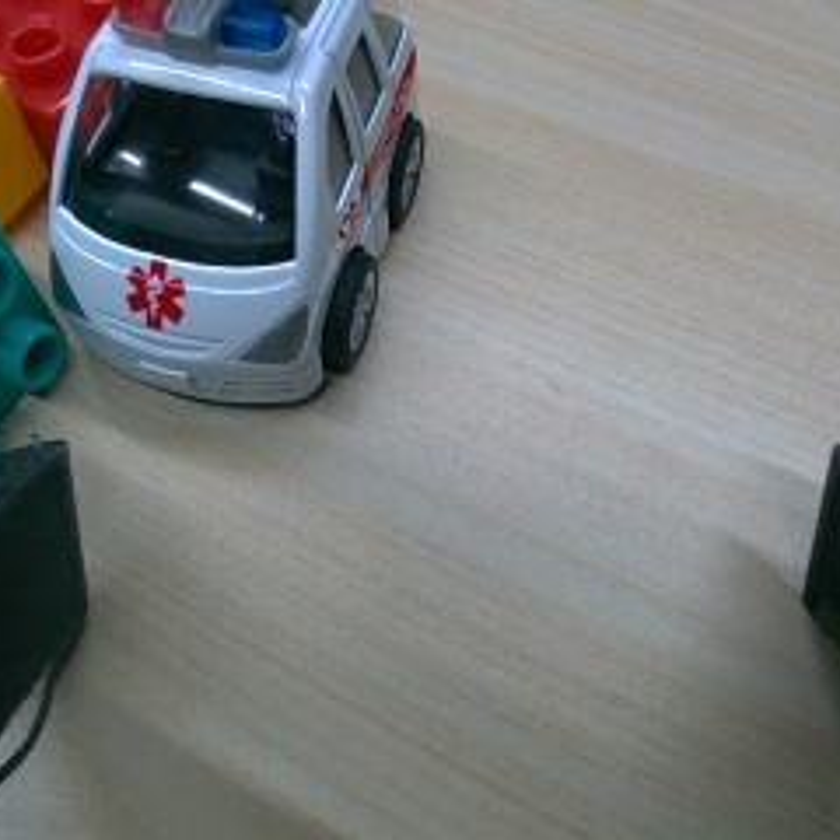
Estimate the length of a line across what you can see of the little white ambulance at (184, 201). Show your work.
True size ≈ 5.3 cm
Endpoints: (54, 201), (411, 201)
Size in the image = 411 - 54 = 357 px
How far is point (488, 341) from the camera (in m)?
0.116
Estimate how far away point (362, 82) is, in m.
0.100
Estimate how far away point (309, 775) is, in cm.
8.8
